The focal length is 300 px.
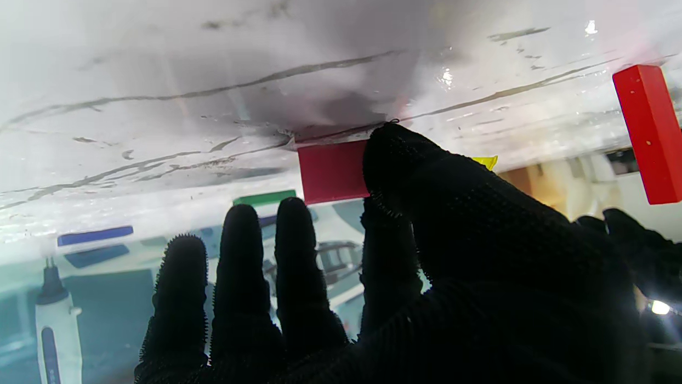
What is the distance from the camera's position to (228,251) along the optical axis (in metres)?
0.116

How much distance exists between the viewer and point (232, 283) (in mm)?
110

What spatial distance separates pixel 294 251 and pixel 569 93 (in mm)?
119

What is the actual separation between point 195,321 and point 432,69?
0.370 ft

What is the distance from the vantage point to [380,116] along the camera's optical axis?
0.287 ft

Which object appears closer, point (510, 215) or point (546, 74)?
point (510, 215)

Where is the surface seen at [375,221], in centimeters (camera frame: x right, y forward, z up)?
(1.3, 11.7, -1.1)

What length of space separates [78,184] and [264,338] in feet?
0.247

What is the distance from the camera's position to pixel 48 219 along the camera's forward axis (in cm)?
12.7

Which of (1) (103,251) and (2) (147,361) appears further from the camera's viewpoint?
(1) (103,251)

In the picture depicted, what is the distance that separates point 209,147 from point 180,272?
6.1cm

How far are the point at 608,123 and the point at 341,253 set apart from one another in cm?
64.1

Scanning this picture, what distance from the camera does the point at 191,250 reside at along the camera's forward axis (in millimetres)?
121

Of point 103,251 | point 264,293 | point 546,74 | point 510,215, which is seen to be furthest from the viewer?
point 103,251

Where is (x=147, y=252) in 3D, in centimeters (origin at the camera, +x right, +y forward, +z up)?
(-37.1, 56.1, -11.6)

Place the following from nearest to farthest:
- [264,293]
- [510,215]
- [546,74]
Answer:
[510,215], [546,74], [264,293]

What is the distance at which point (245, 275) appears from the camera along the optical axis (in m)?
0.111

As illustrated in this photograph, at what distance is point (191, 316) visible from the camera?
0.109 m

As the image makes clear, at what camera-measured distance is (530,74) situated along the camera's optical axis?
0.267 ft

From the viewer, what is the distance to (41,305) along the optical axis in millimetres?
453

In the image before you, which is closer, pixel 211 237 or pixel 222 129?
pixel 222 129

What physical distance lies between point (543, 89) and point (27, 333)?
690mm

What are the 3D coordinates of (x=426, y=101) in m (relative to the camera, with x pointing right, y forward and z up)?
(0.024, 0.085, 0.025)
